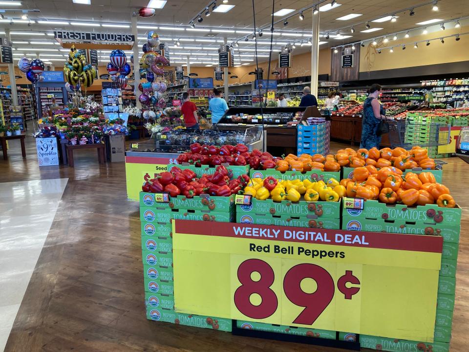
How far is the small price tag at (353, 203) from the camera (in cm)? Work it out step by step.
Opposite edges: (343, 202), (364, 204)
Real size ≈ 11.9 cm
Apparent size = √((364 - 343)² + (204 - 202)²) = 21 px
Focal length ≈ 360 px
Depth = focal length · real size / apparent size = 360 · 11.9 / 21 = 204.0 cm
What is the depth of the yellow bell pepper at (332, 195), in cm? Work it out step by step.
Opposite edges: (324, 195), (338, 195)
Real size ≈ 8.4 cm
Apparent size = 338 - 324 = 14 px
Depth = focal length · real size / apparent size = 360 · 8.4 / 14 = 216.0 cm
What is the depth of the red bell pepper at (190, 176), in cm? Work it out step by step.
Opposite edges: (185, 168), (191, 181)
Real size ≈ 10.1 cm
Apparent size = √((191 - 185)² + (181 - 168)²) = 14 px
Depth = focal length · real size / apparent size = 360 · 10.1 / 14 = 259.7 cm
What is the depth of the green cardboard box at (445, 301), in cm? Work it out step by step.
Opposite edges: (437, 302), (454, 302)
Real size ≈ 9.6 cm
Apparent size = 454 - 437 = 17 px
Depth = focal length · real size / apparent size = 360 · 9.6 / 17 = 203.3 cm
